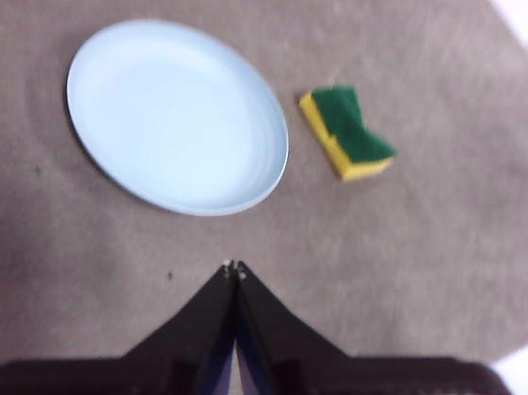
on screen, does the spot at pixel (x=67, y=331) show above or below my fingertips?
below
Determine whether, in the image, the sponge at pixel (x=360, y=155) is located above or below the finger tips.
above
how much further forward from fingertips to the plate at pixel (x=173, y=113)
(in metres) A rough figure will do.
0.28
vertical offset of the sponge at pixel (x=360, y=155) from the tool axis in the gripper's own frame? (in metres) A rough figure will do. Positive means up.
-0.05
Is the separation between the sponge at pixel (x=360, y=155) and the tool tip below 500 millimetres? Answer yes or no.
yes
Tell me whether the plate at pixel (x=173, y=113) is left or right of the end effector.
left
